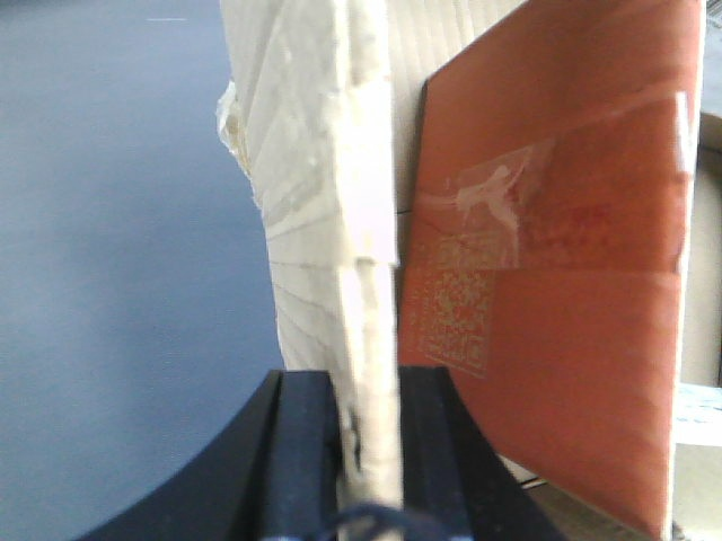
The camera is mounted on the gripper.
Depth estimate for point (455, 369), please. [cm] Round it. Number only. 22
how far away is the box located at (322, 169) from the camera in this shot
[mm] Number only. 91
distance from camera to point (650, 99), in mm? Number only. 146
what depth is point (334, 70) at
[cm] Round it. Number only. 8
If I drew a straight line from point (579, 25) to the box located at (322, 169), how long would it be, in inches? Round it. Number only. 5
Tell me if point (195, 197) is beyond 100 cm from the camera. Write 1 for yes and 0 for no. 0
